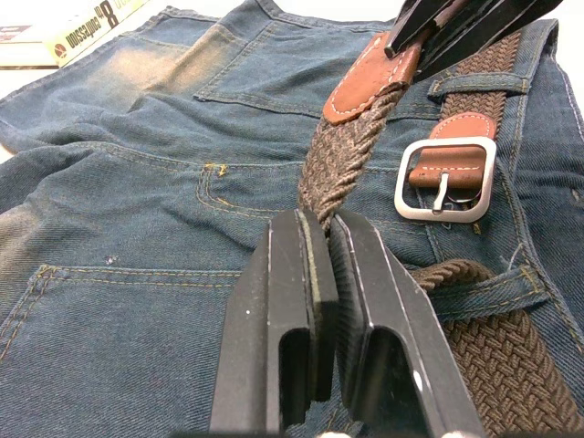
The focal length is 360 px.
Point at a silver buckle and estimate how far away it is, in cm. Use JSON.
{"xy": [436, 214], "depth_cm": 17.3}
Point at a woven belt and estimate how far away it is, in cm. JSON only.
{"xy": [520, 392], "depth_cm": 11.9}
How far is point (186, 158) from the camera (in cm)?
25.0
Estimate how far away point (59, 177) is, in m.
0.243
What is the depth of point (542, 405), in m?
0.114
